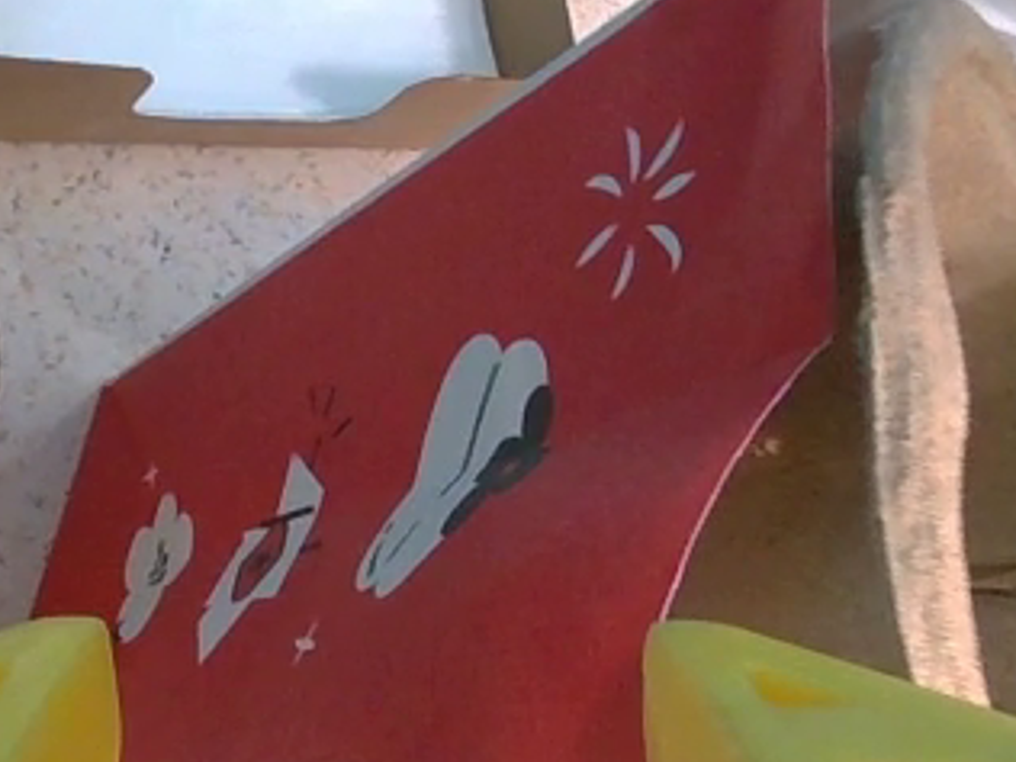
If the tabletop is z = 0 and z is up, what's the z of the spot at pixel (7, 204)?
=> Around 0.0 cm.
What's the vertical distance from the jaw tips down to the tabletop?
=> Around 24.6 cm.
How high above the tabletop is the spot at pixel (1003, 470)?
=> Around 22.8 cm.
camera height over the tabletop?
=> Around 33.2 cm.
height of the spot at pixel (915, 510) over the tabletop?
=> Around 26.1 cm.
